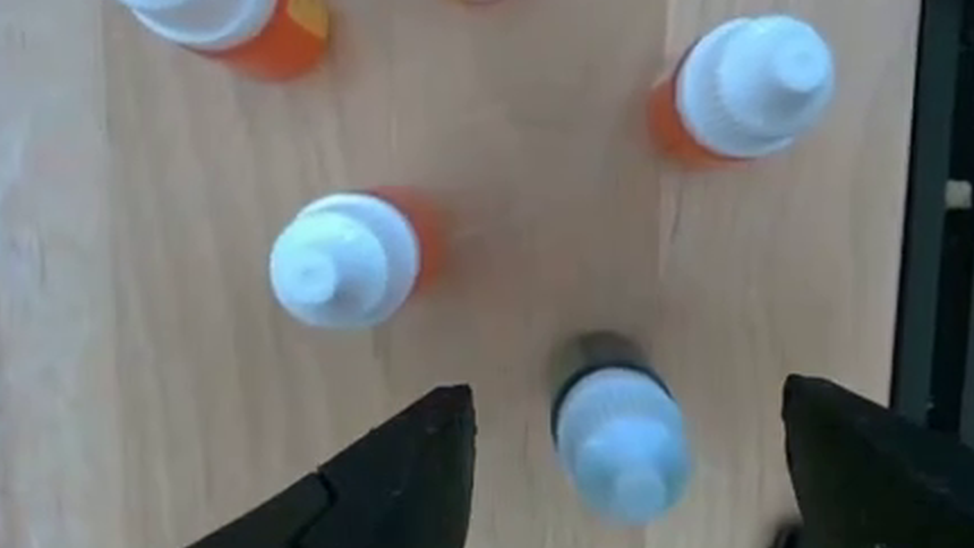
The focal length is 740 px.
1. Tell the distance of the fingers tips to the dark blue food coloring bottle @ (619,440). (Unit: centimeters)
1.7 cm, roughly.
